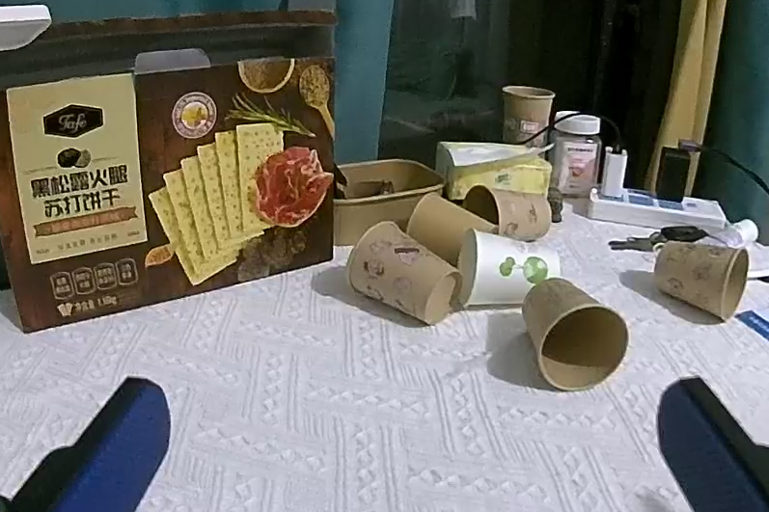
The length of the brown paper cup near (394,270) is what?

10.2 centimeters.

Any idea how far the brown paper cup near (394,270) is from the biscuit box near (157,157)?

22.8 centimeters.

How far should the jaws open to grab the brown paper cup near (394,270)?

6.0 centimeters.

